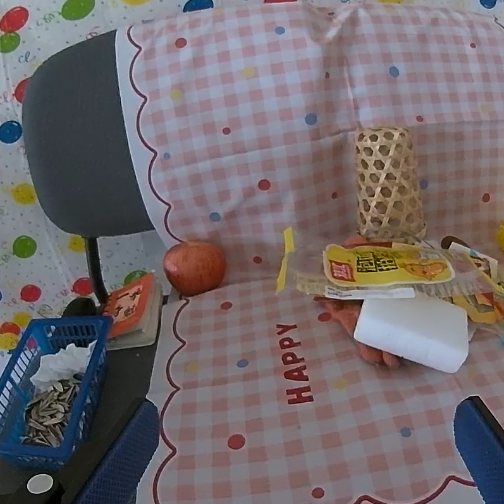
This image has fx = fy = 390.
- Is the breadth of the apple smaller than 17cm?
- Yes.
- How far back from the lens is the small book seen at (134, 306)?
- Approximately 43.0cm.
